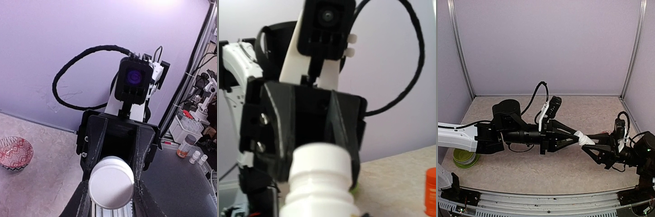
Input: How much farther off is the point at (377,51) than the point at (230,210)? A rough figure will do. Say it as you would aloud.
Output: twenty-five centimetres
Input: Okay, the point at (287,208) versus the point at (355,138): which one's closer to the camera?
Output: the point at (287,208)
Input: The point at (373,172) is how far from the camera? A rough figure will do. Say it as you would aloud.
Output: seventy-six centimetres
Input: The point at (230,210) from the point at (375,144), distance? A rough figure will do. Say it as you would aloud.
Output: fifty-eight centimetres
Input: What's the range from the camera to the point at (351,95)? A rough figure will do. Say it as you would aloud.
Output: seventeen centimetres
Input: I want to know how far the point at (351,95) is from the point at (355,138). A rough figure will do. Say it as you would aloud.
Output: five centimetres
